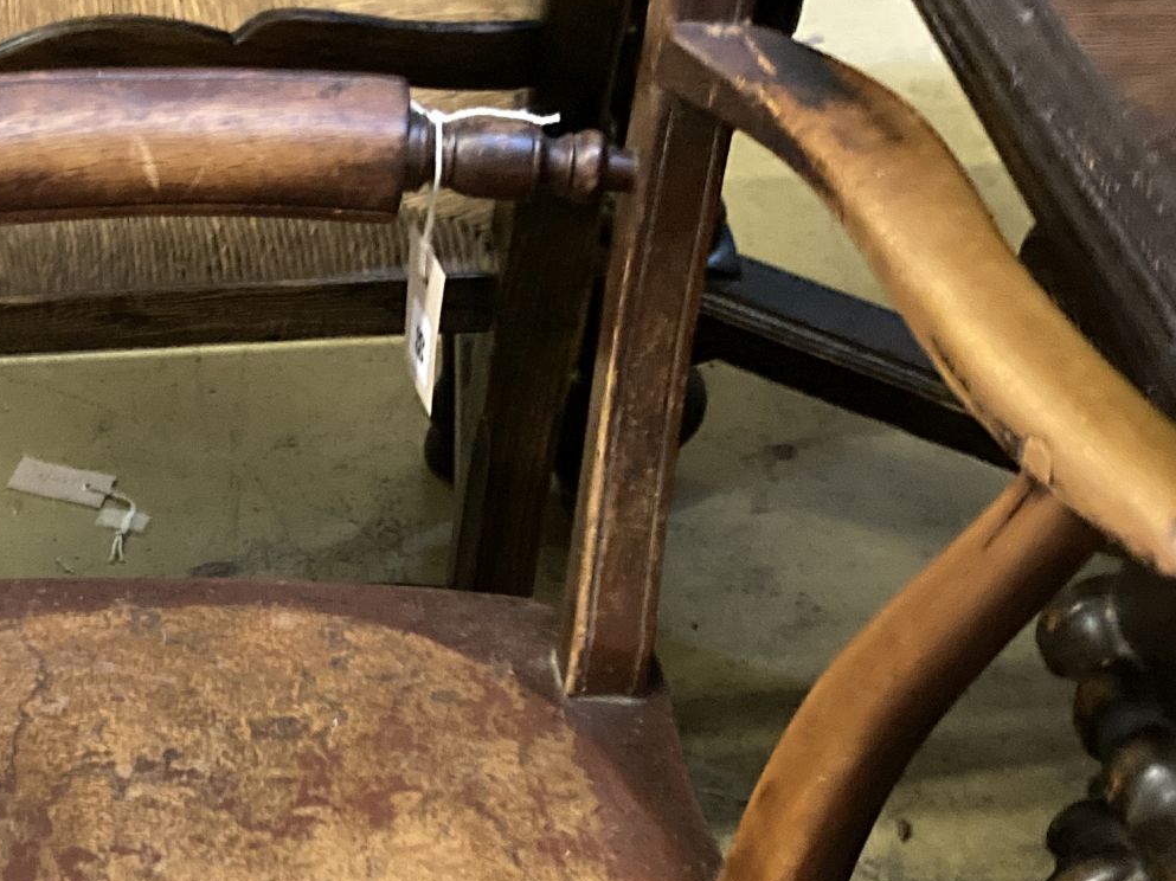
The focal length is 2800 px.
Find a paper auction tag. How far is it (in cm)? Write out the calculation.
Position in the image: (425, 307)
Endpoints: (425, 409), (429, 200)
Size in pixels = sqrt((429 - 425)**2 + (409 - 200)**2) = 209 px
Physical size ~ 8.6 cm
Depth = focal length * physical size / size in pixels = 2800 * 8.6 / 209 = 115.2 cm
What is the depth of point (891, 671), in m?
0.933
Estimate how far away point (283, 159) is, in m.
1.034
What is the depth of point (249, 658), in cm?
116.2
